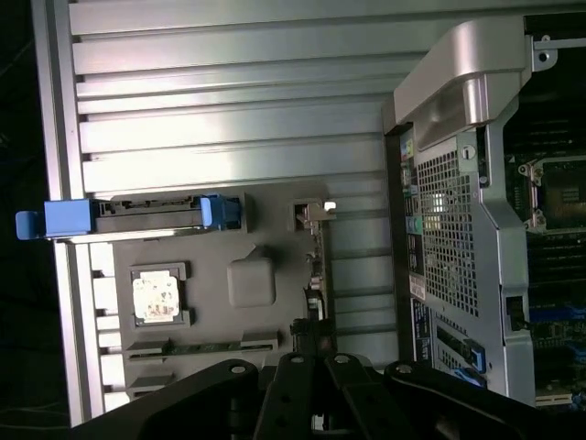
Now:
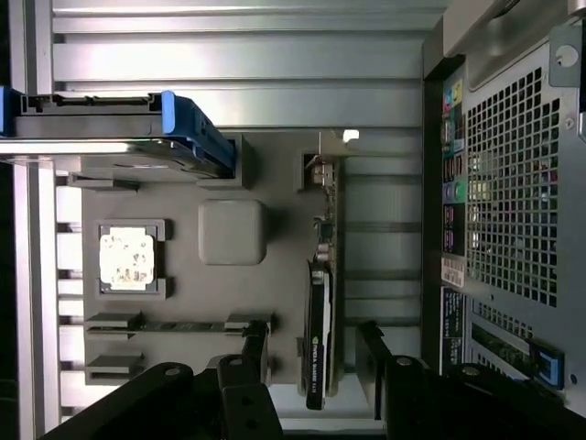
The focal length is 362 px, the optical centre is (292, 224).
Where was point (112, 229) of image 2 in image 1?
[142, 274]
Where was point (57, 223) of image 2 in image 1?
[92, 270]
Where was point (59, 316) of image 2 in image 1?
[99, 348]
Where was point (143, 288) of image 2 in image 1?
[171, 319]
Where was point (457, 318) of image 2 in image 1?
[425, 322]
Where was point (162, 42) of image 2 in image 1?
[170, 115]
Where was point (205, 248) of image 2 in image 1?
[234, 297]
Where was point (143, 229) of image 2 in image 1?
[167, 272]
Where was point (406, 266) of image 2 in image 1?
[382, 283]
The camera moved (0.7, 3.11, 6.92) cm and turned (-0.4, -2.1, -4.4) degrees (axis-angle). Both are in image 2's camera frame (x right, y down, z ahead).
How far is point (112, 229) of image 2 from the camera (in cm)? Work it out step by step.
In image 1: (142, 274)
Lens distortion: small
Corrected for the turn = (142, 274) rotated by (0.4, 2.1, 4.4) degrees = (154, 260)
Shift in x = 154 - 112 = 42 px
Pixels from centre = 154 - 292 = -138 px
Depth = (focal length * move right - pixels from centre * move ahead) / shift = (362 * 0.7 - (-138) * 6.92) / 42 = (253.4 - (-954.96)) / 42 = 1208.36 / 42 = 28.8 cm
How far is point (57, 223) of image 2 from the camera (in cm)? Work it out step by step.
In image 1: (92, 270)
Lens distortion: small
Corrected for the turn = (92, 270) rotated by (0.4, 2.1, 4.4) degrees = (106, 252)
Shift in x = 106 - 57 = 49 px
Pixels from centre = 106 - 292 = -186 px
Depth = (focal length * move right - pixels from centre * move ahead) / shift = (362 * 0.7 - (-186) * 6.92) / 49 = (253.4 - (-1287.12)) / 49 = 1540.52 / 49 = 31.4 cm
